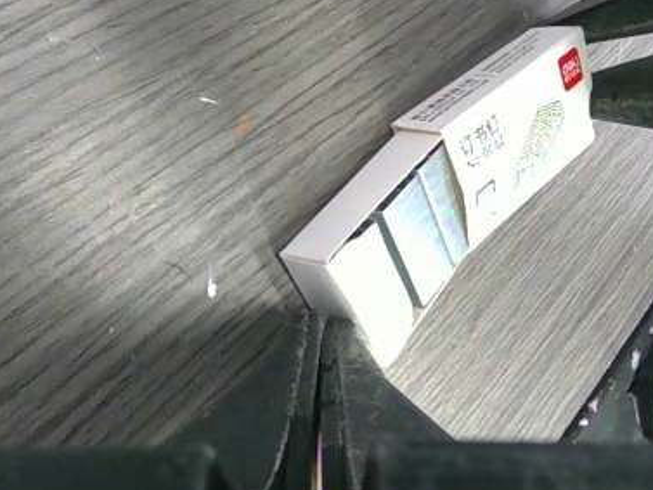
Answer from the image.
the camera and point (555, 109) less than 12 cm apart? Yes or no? no
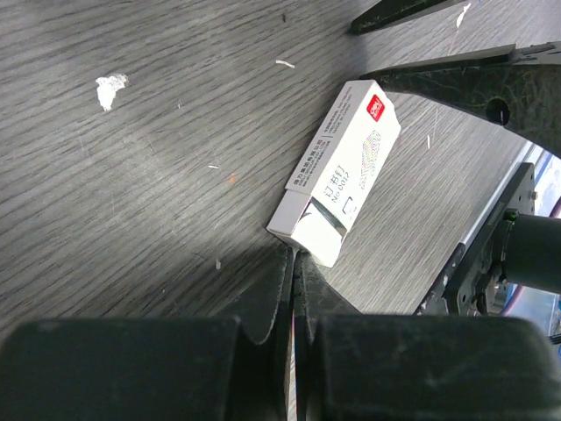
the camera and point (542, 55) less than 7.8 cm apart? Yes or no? no
